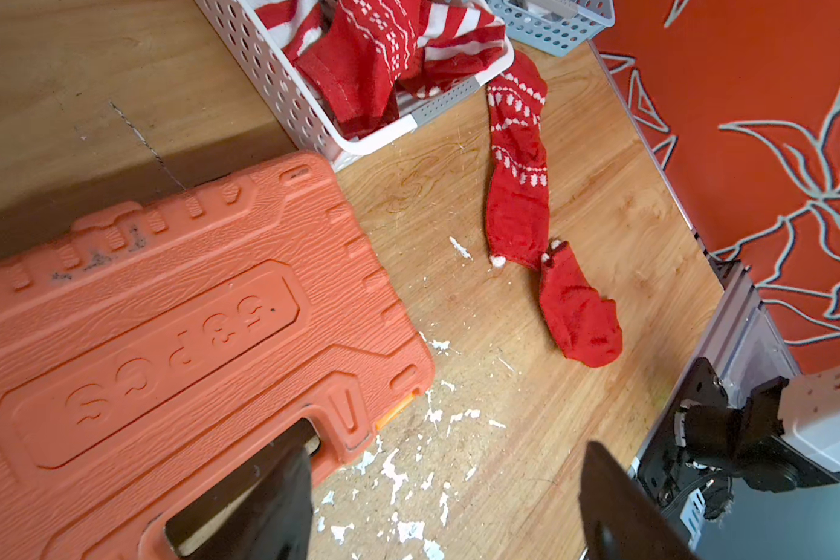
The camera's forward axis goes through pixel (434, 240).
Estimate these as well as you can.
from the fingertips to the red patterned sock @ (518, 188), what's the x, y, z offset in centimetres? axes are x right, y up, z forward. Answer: (8.4, 9.7, 35.4)
